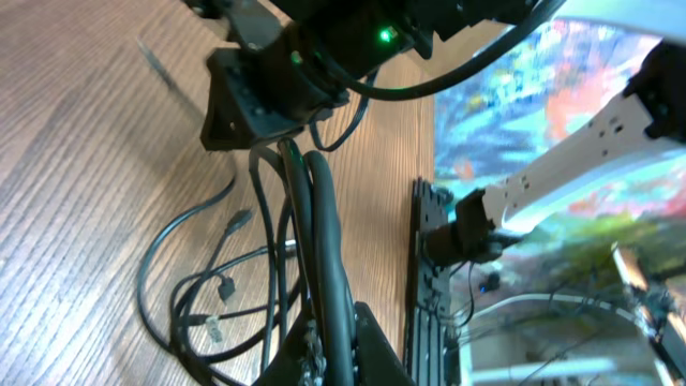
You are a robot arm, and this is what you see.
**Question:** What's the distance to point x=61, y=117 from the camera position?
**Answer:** 34.6 centimetres

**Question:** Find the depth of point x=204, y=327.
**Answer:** 34.2 centimetres

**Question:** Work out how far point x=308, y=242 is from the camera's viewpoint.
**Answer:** 8.4 centimetres

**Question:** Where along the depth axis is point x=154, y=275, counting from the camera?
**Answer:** 33.5 centimetres

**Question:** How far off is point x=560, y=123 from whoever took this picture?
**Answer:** 100.8 centimetres

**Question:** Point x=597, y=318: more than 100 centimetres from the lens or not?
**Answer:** yes

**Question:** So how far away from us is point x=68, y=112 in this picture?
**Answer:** 35.1 centimetres

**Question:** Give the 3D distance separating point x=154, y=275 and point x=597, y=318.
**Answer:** 154.2 centimetres

